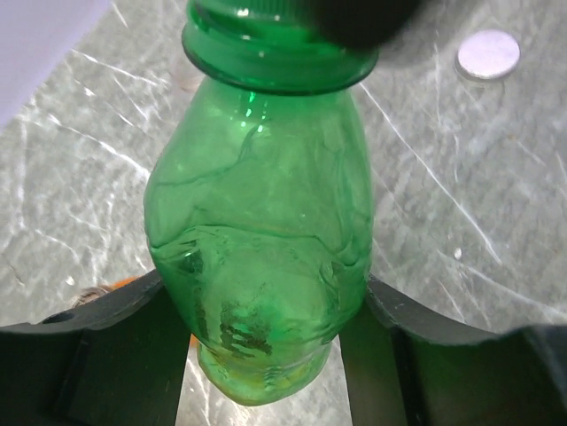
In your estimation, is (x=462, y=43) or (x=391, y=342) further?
(x=462, y=43)

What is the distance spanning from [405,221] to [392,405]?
0.836 ft

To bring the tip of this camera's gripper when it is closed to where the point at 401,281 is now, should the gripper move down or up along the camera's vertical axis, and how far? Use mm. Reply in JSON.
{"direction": "down", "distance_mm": 39}

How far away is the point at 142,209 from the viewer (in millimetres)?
387

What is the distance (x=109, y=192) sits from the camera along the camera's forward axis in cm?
40.6

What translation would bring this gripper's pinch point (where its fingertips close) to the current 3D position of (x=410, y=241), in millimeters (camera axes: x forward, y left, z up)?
(153, -118, -6)

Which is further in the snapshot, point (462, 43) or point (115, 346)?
point (462, 43)

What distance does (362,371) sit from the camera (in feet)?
0.31

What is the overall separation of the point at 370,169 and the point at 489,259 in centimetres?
12.6

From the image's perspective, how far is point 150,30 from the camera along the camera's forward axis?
46.7cm

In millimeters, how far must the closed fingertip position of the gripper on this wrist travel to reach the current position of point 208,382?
220

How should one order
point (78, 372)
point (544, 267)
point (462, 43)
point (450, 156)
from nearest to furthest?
point (78, 372) < point (544, 267) < point (450, 156) < point (462, 43)

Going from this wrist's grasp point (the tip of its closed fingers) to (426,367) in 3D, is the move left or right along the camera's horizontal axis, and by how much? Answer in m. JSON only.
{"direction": "right", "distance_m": 0.028}

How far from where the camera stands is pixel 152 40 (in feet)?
1.51

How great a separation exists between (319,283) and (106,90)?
47.9 centimetres

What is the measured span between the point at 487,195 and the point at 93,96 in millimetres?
481

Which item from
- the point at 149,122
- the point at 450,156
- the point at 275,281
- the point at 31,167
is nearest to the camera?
the point at 275,281

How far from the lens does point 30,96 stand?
493mm

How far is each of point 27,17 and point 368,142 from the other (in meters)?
0.48

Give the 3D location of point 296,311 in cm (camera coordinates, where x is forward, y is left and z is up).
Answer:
(8.5, -0.3, -2.4)

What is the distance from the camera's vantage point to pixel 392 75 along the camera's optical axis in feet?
1.16

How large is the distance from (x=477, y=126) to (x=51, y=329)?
35.2 cm

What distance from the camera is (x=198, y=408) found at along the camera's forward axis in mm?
309

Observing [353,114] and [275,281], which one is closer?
[275,281]

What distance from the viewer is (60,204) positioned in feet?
1.38

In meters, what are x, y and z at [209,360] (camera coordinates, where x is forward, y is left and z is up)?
(0.111, 0.023, -0.047)

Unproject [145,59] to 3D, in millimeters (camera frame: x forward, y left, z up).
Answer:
(454, 180, 206)
